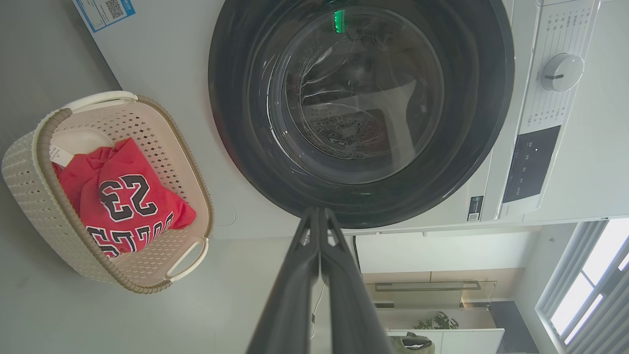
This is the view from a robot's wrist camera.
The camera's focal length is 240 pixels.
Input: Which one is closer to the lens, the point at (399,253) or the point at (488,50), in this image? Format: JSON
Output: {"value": "point at (488,50)"}
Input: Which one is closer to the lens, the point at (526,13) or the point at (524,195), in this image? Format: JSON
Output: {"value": "point at (526,13)"}
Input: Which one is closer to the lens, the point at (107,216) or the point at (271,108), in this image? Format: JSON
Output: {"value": "point at (107,216)"}
